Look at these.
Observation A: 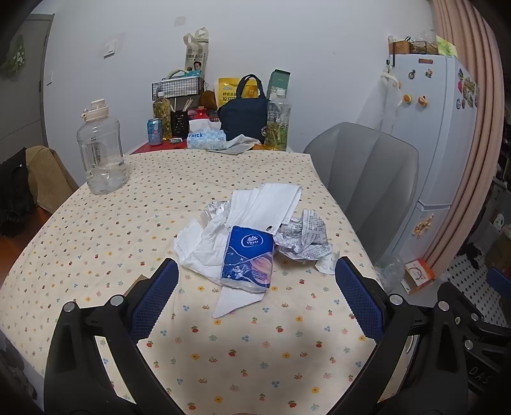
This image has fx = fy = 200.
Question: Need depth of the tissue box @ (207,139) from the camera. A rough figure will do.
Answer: ~64 cm

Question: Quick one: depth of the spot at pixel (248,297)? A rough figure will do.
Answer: ~20 cm

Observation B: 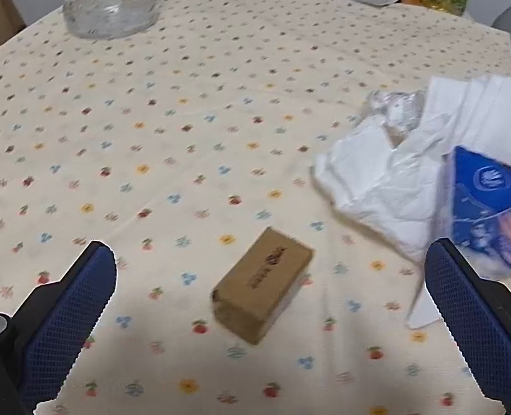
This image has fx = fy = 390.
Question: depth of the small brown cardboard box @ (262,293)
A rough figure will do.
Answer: ~17 cm

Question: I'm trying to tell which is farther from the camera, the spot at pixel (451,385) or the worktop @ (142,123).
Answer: The worktop @ (142,123)

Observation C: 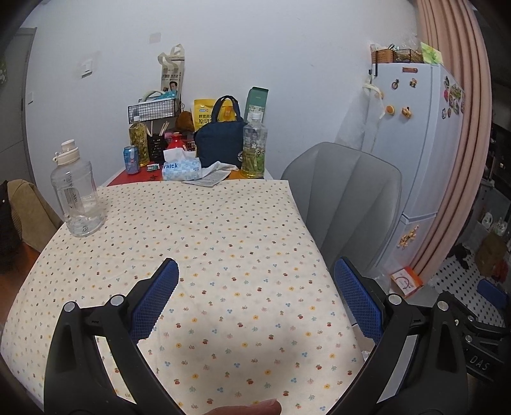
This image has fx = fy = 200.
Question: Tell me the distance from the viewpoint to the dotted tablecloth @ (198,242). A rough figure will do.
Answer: ~38 cm

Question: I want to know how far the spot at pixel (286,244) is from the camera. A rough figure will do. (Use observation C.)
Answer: ~40 cm

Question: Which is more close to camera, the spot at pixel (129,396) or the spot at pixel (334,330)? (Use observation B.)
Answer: The spot at pixel (129,396)

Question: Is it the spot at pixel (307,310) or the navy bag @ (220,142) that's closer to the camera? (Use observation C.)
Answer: The spot at pixel (307,310)

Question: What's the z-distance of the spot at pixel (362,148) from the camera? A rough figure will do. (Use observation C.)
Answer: ~112 cm

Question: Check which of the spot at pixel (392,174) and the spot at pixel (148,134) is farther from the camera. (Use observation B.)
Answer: The spot at pixel (148,134)

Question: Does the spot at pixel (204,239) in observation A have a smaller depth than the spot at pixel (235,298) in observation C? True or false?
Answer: True

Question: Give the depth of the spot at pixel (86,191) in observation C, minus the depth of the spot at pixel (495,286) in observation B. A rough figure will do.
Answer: 25 cm

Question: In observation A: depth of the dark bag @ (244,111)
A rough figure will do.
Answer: ~71 cm

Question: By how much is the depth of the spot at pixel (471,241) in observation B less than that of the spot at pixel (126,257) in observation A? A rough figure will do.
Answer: 6 cm

